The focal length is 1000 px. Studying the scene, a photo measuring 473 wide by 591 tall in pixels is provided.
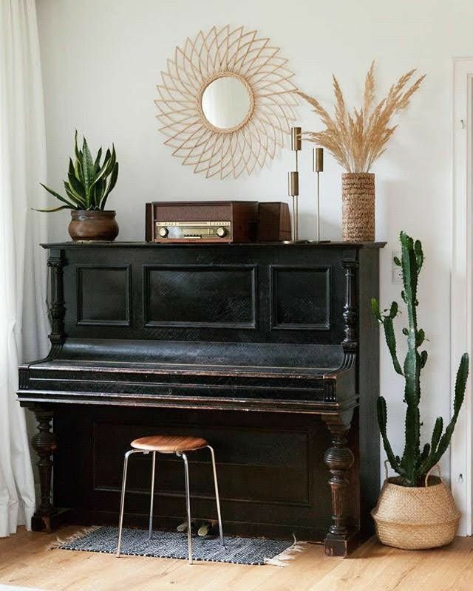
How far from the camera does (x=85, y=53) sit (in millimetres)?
5289

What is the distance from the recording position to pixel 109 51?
5.25 m

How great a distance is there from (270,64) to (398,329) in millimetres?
1447

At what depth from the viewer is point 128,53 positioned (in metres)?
5.21

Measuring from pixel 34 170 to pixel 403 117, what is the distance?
6.23ft

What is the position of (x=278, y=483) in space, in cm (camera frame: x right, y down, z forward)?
(20, 88, 470)

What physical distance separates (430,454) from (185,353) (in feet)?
4.04

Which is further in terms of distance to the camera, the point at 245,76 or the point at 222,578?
the point at 245,76

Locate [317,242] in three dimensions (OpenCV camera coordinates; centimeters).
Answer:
(36, -24, 450)

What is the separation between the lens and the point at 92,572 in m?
4.23

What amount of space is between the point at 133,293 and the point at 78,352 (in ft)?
1.31

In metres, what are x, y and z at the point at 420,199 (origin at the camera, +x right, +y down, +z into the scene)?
(0.88, -0.45, 4.75)

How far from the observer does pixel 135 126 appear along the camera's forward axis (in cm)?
521

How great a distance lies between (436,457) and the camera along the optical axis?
4.57 metres

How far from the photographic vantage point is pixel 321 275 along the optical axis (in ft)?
15.0

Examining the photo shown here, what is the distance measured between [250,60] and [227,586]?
2.53m

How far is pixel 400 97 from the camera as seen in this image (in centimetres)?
471

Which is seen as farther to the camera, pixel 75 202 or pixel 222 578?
pixel 75 202

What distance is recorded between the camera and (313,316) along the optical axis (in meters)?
4.59

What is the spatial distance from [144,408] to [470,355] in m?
1.59
